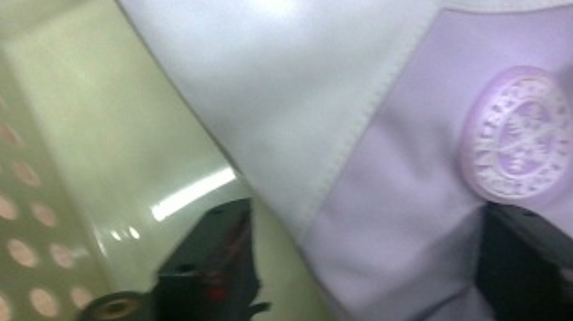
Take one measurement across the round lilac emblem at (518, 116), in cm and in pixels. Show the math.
Real size ≈ 2.6 cm
Endpoints: (518, 68), (518, 201)
Size in pixels = 201 − 68 = 133 px
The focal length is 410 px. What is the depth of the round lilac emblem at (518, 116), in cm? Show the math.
Distance from the camera = focal length × real size ÷ size in pixels = 410 × 2.6 ÷ 133 = 8.0 cm
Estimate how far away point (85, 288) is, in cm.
12.9
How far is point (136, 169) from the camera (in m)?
0.148
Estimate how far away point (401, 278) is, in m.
0.088
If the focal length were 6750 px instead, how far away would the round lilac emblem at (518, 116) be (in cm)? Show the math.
Distance from the camera = focal length × real size ÷ size in pixels = 6750 × 2.6 ÷ 133 = 132.0 cm
